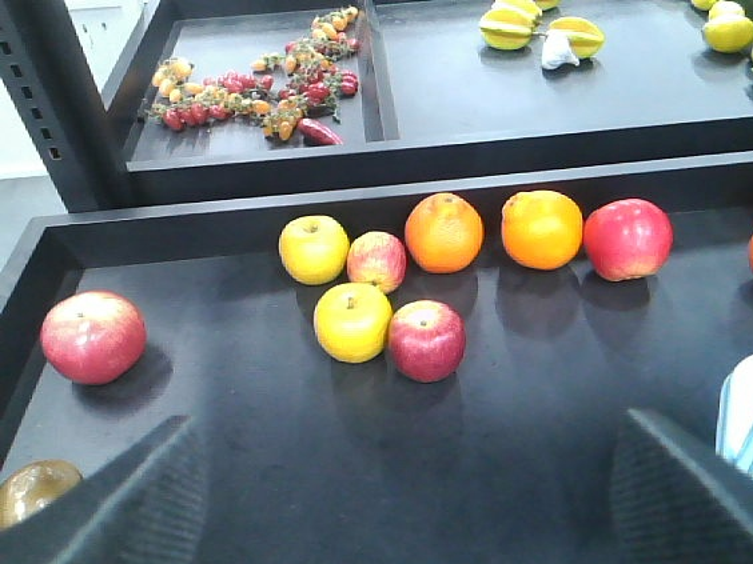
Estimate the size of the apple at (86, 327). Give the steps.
True span: about 9.0 cm
Endpoints: (61, 302), (128, 369)
Span in pixels = sqrt((128 - 61)^2 + (369 - 302)^2) = 95 px
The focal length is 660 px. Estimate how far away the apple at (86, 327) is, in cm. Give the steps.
Depth = focal length * true span / span in pixels = 660 * 9.0 / 95 = 62.5 cm
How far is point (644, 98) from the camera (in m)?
1.066
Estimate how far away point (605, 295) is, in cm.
74.5
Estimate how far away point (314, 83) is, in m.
1.114
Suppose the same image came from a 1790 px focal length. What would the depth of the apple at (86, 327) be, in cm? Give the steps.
Depth = focal length * true span / span in pixels = 1790 * 9.0 / 95 = 169.6 cm
